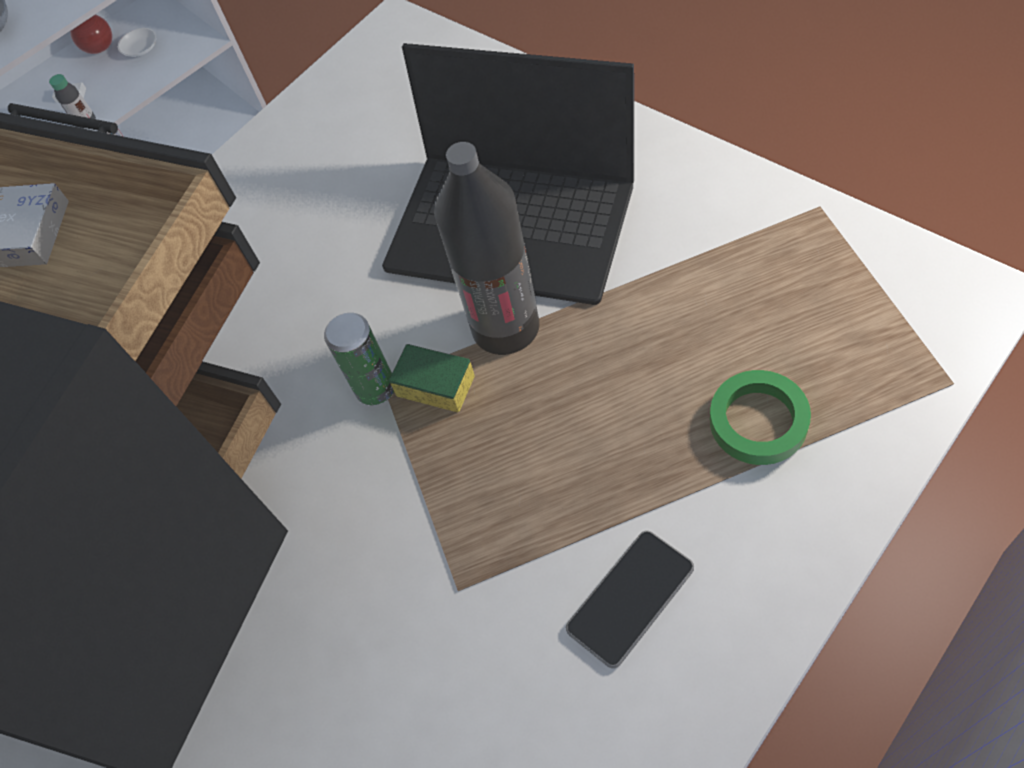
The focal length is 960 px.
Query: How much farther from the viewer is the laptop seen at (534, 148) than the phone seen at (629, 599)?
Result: Relative to the phone seen at (629, 599), the laptop seen at (534, 148) is further back by 11.0 inches.
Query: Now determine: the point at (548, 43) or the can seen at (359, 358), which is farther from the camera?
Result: Of the pair the point at (548, 43) and the can seen at (359, 358), the one farther out is the point at (548, 43).
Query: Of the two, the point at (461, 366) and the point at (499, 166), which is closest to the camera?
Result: Of the point at (461, 366) and the point at (499, 166), nearest the camera position is the point at (461, 366).
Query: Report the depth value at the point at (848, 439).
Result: From where the picture was taken, the point at (848, 439) is about 42.8 inches away.
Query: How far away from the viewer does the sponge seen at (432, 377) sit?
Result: Measured from the camera, the sponge seen at (432, 377) is 45.4 inches away.
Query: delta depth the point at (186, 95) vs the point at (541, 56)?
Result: The camera's distance to the point at (186, 95) is greater than its distance to the point at (541, 56) by 41.8 inches.
